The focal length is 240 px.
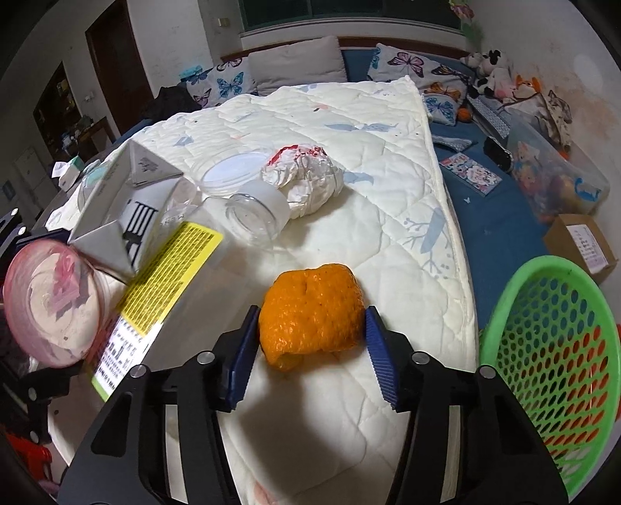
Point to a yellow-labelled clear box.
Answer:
(163,280)

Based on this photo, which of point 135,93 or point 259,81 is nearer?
point 259,81

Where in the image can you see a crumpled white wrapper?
(307, 179)

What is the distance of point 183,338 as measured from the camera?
0.129 meters

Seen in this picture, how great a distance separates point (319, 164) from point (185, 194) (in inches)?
5.17

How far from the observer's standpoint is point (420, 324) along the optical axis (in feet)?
0.386

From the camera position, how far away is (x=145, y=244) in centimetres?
9.5

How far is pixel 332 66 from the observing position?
1094 mm

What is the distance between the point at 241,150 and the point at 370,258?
0.730 ft

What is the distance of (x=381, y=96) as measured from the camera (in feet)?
1.078

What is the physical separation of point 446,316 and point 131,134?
1.970m

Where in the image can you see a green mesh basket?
(551,350)

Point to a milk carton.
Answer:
(128, 194)

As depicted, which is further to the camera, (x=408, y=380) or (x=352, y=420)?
(x=352, y=420)

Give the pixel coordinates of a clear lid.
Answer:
(233,171)

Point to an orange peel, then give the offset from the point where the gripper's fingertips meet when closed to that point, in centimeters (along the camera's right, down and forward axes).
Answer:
(311, 311), offset (-0.2, -1.0, -2.7)

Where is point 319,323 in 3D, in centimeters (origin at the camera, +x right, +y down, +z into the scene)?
(0.3, 3.1, 9.9)

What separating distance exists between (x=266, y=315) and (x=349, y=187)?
0.134 m

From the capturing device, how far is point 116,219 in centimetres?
8.5

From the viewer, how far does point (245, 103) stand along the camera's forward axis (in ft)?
1.390

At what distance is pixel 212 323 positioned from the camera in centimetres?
13.5

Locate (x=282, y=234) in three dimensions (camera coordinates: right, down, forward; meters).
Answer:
(-0.022, -0.012, 0.172)

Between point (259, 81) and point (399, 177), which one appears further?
point (259, 81)
